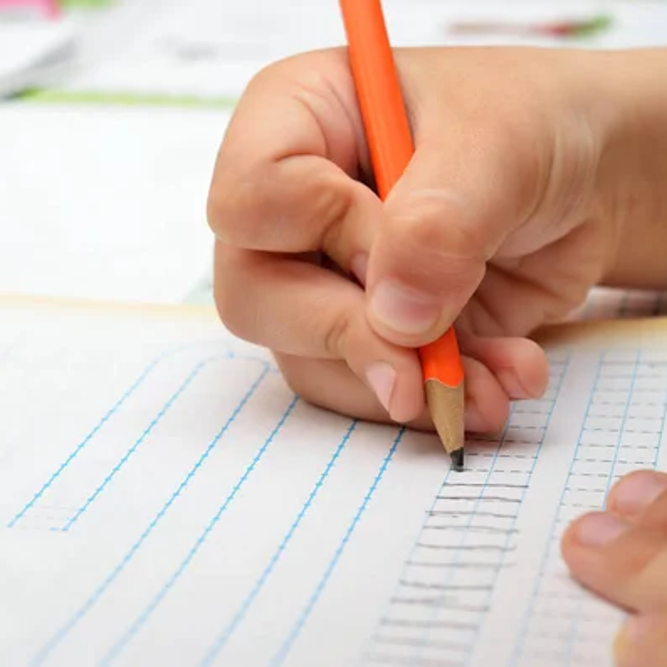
what is distance of the sharpened pencil point at 447,414 to the camera -> About 32.3cm.
Nearer to camera: the spot at pixel 143,257, or the spot at pixel 365,22? -> The spot at pixel 365,22.
What distance separates the spot at pixel 81,543 from the camera? -> About 30.8cm.
What is the Euclidean distance between the spot at pixel 143,257 and the spot at pixel 373,461? -> About 11.0cm.
What is the direct line distance between the sharpened pencil point at 447,414 and the spot at pixel 81,543? -> About 6.3cm.
Looking at this photo, what's the depth of the spot at pixel 373,461? -> About 32.9cm.
